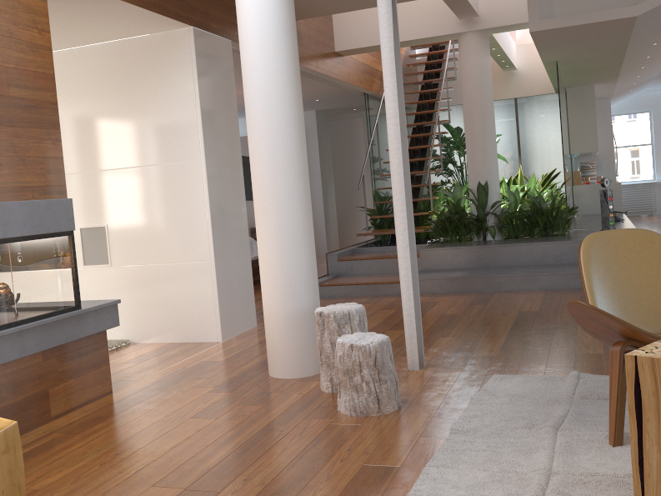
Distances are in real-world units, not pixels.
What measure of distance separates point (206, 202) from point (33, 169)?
1773mm

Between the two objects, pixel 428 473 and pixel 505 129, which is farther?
pixel 505 129

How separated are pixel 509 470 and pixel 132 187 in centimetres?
382

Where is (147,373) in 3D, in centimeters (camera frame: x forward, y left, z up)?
(455, 112, -77)

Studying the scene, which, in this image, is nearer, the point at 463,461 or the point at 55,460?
the point at 463,461

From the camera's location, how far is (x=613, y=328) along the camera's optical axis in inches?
108

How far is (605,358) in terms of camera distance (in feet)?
13.1

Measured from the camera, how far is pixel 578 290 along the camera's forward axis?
250 inches

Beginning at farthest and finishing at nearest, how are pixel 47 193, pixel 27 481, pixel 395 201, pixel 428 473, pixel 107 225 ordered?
pixel 107 225
pixel 395 201
pixel 47 193
pixel 27 481
pixel 428 473

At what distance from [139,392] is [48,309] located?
735 mm

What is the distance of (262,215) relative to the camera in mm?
4111

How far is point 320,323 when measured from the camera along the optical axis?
12.4 ft

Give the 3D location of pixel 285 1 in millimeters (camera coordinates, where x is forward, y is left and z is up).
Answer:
(4033, 247, 1357)

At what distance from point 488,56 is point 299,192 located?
4444 millimetres

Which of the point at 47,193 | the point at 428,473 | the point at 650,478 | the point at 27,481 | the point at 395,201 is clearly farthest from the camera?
the point at 395,201

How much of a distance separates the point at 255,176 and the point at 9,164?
127cm

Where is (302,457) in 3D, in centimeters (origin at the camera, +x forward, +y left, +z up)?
(289, 11, -81)

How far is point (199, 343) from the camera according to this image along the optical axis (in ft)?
17.7

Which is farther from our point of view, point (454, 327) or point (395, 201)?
point (454, 327)

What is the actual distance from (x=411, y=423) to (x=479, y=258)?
4.30m

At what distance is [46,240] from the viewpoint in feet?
12.2

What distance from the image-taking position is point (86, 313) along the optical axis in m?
3.94

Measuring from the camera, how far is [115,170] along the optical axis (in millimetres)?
5548
